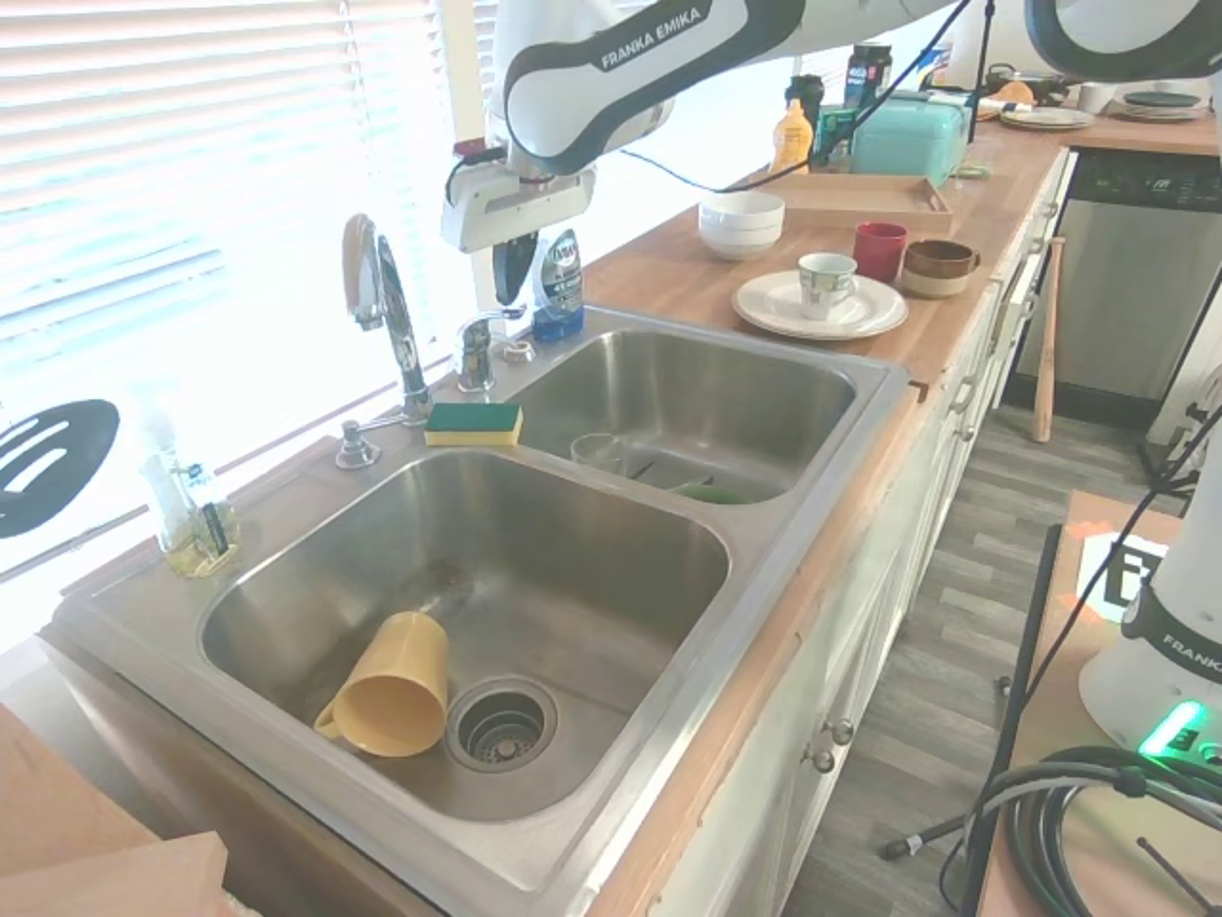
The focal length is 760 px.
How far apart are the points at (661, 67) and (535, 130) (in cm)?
11.4
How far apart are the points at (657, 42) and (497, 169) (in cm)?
24.9
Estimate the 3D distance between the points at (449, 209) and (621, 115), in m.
0.229
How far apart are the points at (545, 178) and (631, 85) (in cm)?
22.2
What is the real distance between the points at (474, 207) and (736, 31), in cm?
31.0
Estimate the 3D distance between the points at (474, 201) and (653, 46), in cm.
25.2
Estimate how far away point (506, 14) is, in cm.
66.8
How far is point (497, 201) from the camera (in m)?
0.764
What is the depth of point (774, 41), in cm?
53.0
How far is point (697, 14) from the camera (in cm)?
53.0
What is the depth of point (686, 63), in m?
0.550
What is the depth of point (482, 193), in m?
0.738
